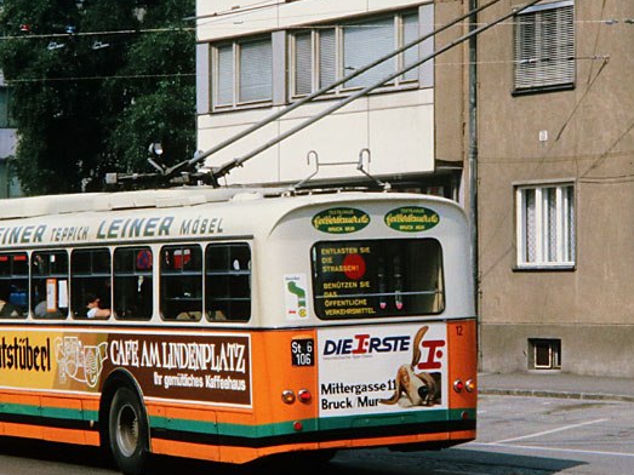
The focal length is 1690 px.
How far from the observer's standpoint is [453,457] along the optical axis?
1854 cm

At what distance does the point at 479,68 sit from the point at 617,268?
4.94 meters

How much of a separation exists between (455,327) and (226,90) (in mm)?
22068

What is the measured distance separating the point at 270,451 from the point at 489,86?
58.6 ft

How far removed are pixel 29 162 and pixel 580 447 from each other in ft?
139

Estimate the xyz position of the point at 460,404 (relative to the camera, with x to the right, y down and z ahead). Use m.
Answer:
(1.36, 1.58, 16.05)

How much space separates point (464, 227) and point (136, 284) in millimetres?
3358

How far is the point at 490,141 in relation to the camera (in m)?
31.9

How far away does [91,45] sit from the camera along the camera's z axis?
2257 inches

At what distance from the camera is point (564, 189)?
3088 cm

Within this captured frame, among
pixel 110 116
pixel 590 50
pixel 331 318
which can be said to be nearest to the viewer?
pixel 331 318

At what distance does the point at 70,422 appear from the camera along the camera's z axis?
1792cm

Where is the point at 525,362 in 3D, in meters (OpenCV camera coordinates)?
(3.83, 2.31, 31.13)

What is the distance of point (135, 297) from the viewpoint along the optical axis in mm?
17035

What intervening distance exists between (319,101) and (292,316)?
1999 centimetres

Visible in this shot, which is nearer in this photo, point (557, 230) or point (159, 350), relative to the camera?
point (159, 350)

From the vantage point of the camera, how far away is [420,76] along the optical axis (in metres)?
32.7

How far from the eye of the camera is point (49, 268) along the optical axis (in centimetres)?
1852

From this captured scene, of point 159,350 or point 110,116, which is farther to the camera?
point 110,116

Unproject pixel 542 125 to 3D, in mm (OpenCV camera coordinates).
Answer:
(4120, -2049, 30963)

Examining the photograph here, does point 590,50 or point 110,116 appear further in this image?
point 110,116

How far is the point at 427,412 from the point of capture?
624 inches

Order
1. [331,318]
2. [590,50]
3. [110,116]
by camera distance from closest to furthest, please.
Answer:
[331,318], [590,50], [110,116]
